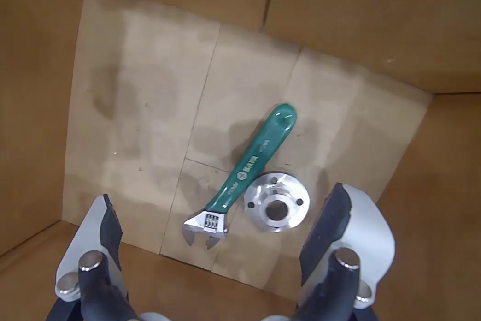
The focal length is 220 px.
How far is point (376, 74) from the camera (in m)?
0.16
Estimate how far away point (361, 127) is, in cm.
17.1
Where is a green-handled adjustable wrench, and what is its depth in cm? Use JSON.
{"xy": [210, 221], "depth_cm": 20.9}
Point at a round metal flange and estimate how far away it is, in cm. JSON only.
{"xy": [275, 201], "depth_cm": 18.8}
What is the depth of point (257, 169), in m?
0.18
